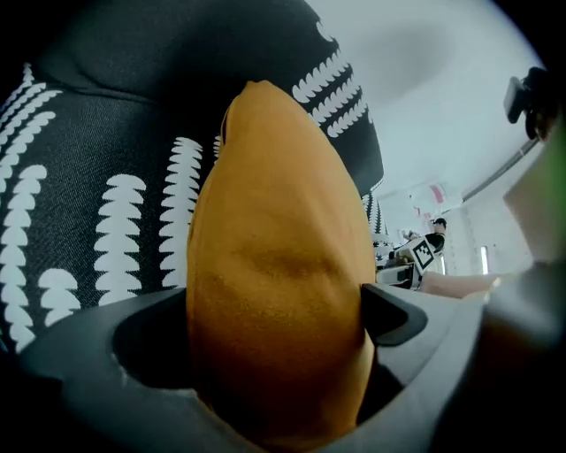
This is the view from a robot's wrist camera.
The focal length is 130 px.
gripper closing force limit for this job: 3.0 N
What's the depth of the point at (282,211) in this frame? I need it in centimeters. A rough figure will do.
8 cm
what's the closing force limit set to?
The closing force limit is 3.0 N.
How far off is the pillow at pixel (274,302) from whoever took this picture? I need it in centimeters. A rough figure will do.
7 cm
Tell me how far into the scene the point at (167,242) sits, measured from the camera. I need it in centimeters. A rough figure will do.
11 cm
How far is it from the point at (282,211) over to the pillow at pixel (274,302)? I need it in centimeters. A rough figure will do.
5 cm
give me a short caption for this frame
Gripper around a soft cushion
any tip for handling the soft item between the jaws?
Squeeze gently but firmly, it's compressible
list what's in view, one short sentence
An orange-brown cushion between the gripper fingers, black fabric with a white leaf-like pattern, and a person in a cap in the background.
